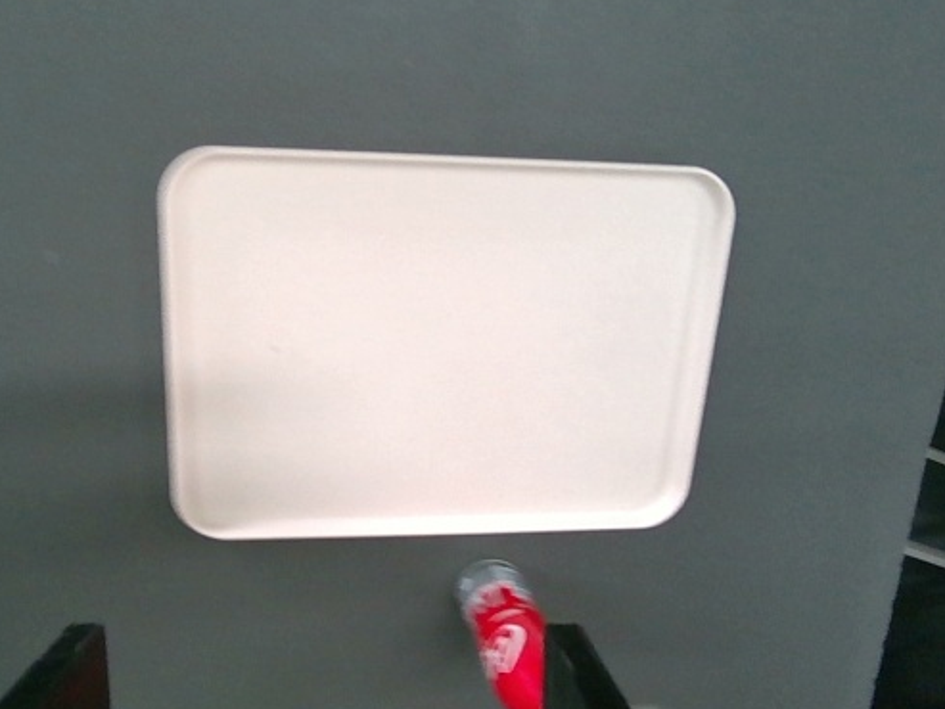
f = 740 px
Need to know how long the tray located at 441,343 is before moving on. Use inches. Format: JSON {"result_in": 15.3}
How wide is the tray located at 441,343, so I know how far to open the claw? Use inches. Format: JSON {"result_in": 10.5}
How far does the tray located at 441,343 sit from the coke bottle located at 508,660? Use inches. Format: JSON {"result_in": 8.3}
